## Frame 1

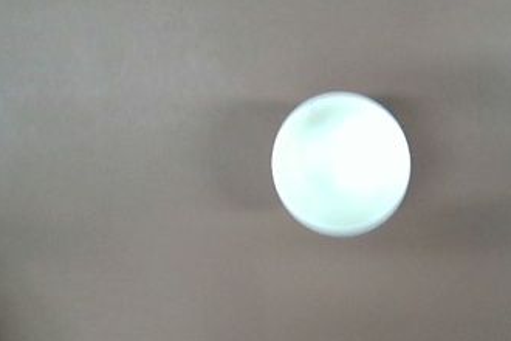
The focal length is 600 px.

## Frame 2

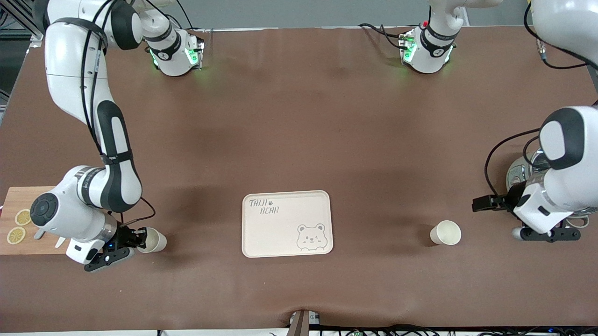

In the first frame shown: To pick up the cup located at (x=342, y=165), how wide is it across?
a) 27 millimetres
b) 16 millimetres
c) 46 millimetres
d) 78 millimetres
d) 78 millimetres
